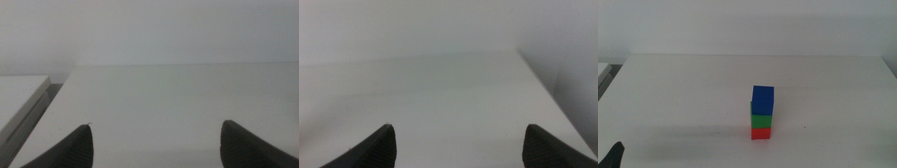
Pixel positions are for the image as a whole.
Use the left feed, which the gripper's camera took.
Quick one: lateral offset from the jaws to the ledge seen at column 21, row 100 (millimetres)? No need to be exact.

284 left

How far in front of the end effector tip, along its axis, is the ledge seen at column 21, row 100 (millimetres)? No need to be exact. Digits only.

323

